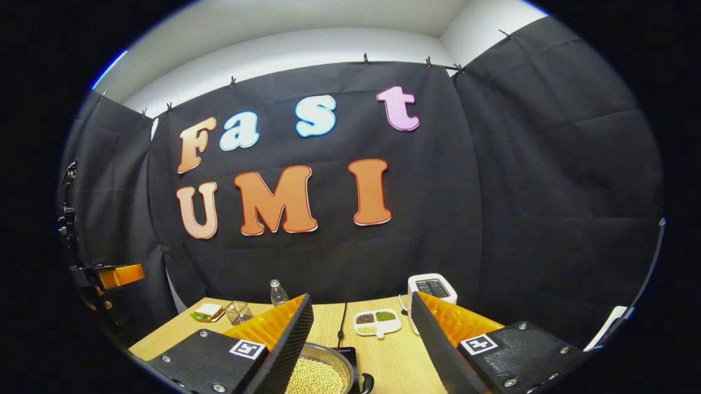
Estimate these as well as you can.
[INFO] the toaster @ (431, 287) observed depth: 48.6 cm
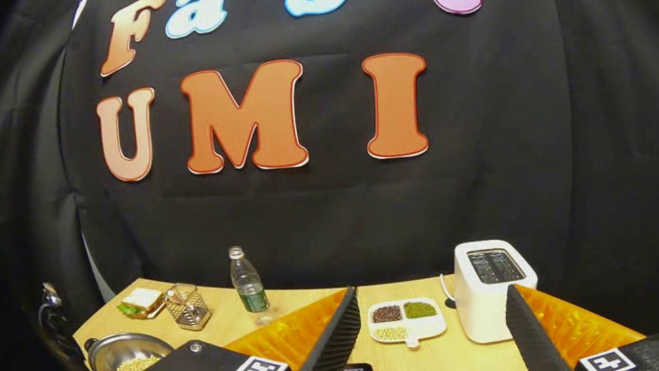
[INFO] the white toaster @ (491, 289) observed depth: 37.5 cm
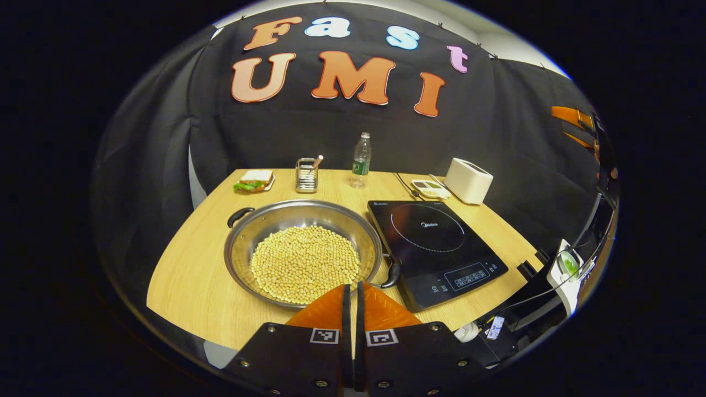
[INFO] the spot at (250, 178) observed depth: 51.3 cm
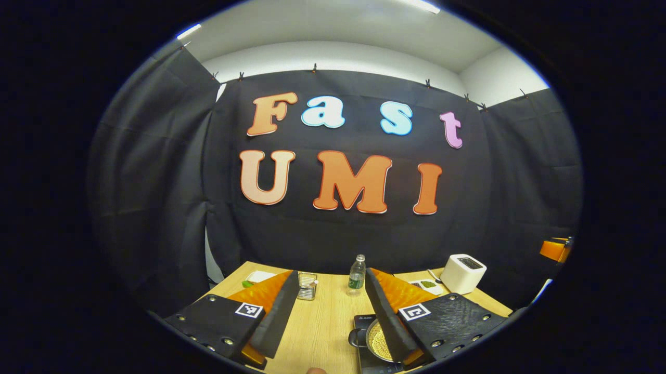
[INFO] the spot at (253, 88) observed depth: 73.3 cm
